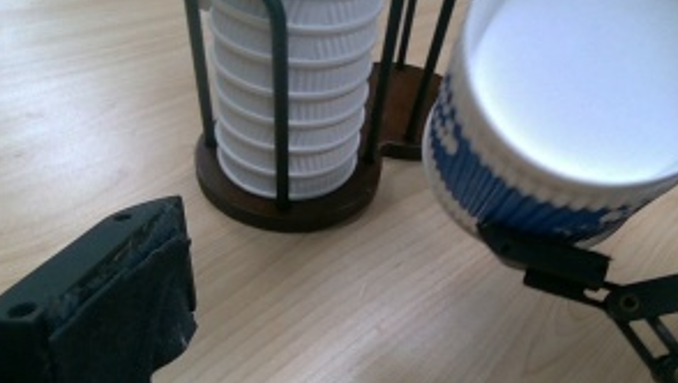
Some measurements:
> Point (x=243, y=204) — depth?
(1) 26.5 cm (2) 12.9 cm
(1)
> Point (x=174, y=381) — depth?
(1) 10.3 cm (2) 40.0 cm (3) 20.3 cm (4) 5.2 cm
(3)
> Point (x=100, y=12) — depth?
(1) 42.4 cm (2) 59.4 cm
(1)
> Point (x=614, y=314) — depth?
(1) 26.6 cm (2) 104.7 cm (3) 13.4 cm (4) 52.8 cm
(3)
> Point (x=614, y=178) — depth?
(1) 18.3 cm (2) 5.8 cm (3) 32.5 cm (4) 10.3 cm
(4)
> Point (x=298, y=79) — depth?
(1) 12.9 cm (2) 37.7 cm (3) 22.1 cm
(3)
